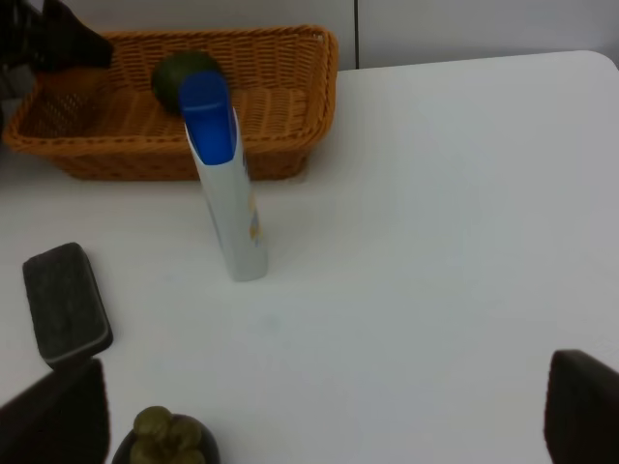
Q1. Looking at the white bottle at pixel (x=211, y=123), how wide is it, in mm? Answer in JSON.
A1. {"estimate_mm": 30}

